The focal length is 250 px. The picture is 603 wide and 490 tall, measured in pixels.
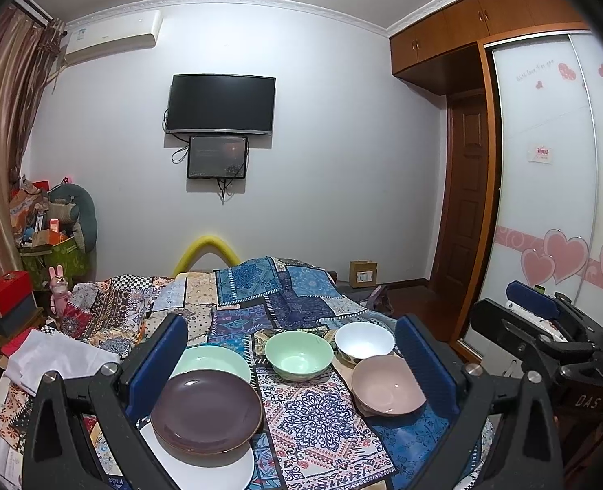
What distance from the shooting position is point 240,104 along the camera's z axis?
57.39 inches

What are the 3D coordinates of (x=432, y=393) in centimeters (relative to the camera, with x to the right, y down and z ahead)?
(5.2, 5.7, 7.5)

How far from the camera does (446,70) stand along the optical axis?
1390mm

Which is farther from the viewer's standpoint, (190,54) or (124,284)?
(190,54)

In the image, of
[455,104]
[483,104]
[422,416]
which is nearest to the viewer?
[422,416]

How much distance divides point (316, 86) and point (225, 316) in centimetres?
172.6

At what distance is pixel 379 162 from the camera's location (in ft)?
6.43

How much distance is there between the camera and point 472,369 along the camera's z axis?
0.07 metres

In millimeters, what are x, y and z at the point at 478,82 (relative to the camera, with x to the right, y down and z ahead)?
(1514, -1368, 1378)

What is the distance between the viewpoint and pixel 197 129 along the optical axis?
141.4 cm

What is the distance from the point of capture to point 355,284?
1808 millimetres

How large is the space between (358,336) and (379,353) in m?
0.07

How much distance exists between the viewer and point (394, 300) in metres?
2.15

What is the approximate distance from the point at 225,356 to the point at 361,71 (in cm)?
220.0

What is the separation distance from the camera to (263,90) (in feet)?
4.85

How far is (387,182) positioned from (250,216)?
1.19m

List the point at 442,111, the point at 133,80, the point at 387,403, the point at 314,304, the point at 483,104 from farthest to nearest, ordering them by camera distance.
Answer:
the point at 442,111
the point at 483,104
the point at 133,80
the point at 314,304
the point at 387,403

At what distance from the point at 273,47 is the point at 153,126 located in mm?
1068

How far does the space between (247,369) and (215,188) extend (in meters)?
1.41

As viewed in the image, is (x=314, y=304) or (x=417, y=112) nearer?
(x=314, y=304)

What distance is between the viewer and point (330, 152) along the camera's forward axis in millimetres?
1809

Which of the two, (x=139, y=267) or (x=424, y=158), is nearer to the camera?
(x=139, y=267)

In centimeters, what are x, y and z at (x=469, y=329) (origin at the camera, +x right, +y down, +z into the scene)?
(107.9, 53.8, 127.6)
